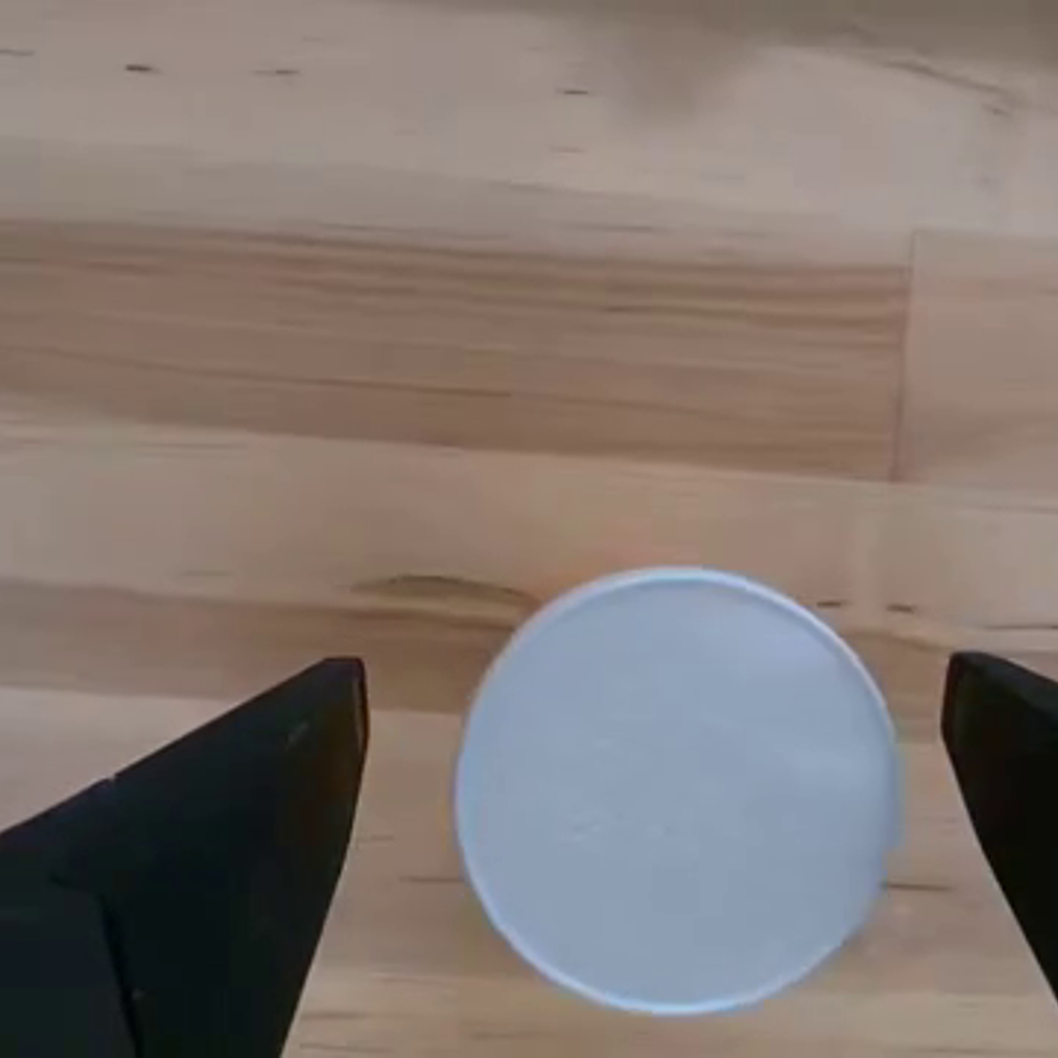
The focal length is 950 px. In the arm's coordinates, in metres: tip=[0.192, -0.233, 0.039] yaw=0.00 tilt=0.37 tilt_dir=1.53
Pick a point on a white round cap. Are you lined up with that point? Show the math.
White round cap: at (680, 792)
Going straight down, the gripper lands at: (671, 687)
Error right in the picture ≈ -0.001 m
Error up in the picture ≈ -0.008 m
Picture right, in the arm's axes = (cos(yaw), sin(yaw)) = (cos(0.00), sin(0.00)) = (1.000, 0.000)
Picture up, in the arm's axes = (-sin(yaw), cos(yaw)) = (0.000, 1.000)
Move = error right × picture right + error up × picture up = -0.001 × (1.000, 0.000) + (-0.008) × (0.000, 1.000) = (-0.001, -0.008) m
Goal = tip + move = (0.192, -0.233) + (-0.001, -0.008) = (0.191, -0.241) m
Length of the move = √((-0.001)² + (-0.008)²) = 0.008 m
Lined up (within 0.02 m)? 0.008 < 0.02, so yes
